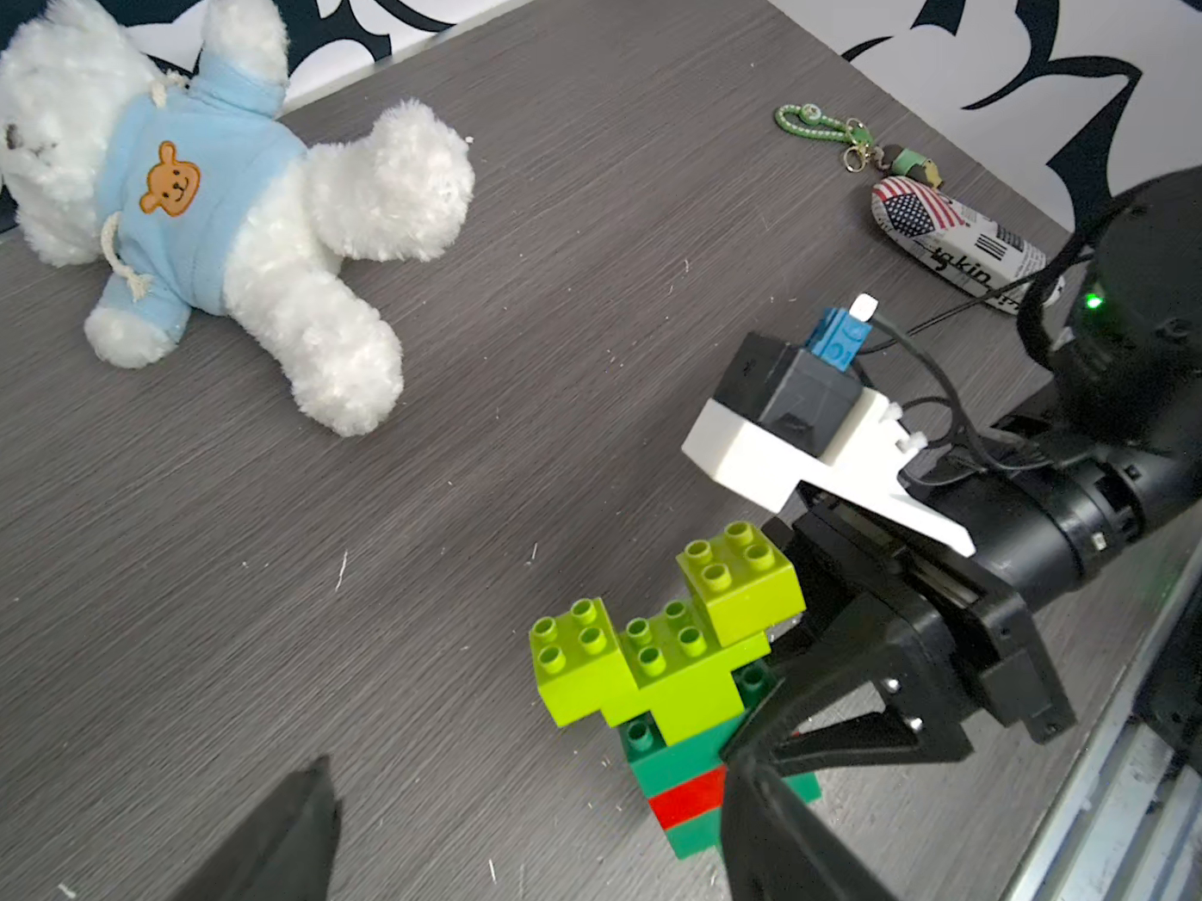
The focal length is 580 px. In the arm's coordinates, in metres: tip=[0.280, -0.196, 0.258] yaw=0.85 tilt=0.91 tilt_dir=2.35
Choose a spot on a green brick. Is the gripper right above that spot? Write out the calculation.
Green brick: at (740, 574)
Spot straight below the gripper: (478, 780)
Error right in the picture: about 0.080 m
Error up in the picture: about 0.060 m
Picture right, in the arm's axes = (cos(yaw), sin(yaw)) = (cos(0.85), sin(0.85)) = (0.660, 0.751)
Picture up, in the arm's axes = (-sin(yaw), cos(yaw)) = (-0.751, 0.660)
Move = error right * picture right + error up * picture up = 0.080 * (0.660, 0.751) + 0.060 * (-0.751, 0.660) = (0.008, 0.100) m
Target = tip + move = (0.280, -0.196) + (0.008, 0.100) = (0.288, -0.096) m
Distance to move = sqrt(0.008^2 + 0.100^2) = 0.100 m
Lined up (within 0.02 m)? 0.100 >= 0.02, so no
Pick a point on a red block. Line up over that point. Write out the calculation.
Red block: at (689, 800)
Spot straight below the gripper: (478, 780)
Error right in the picture: about 0.077 m
Error up in the picture: about -0.004 m
Picture right, in the arm's axes = (cos(yaw), sin(yaw)) = (cos(0.85), sin(0.85)) = (0.660, 0.751)
Picture up, in the arm's axes = (-sin(yaw), cos(yaw)) = (-0.751, 0.660)
Move = error right * picture right + error up * picture up = 0.077 * (0.660, 0.751) + (-0.004) * (-0.751, 0.660) = (0.054, 0.055) m
Target = tip + move = (0.280, -0.196) + (0.054, 0.055) = (0.334, -0.141) m
Distance to move = sqrt(0.054^2 + 0.055^2) = 0.077 m
Already lined up (within 0.02 m)? 0.077 >= 0.02, so no
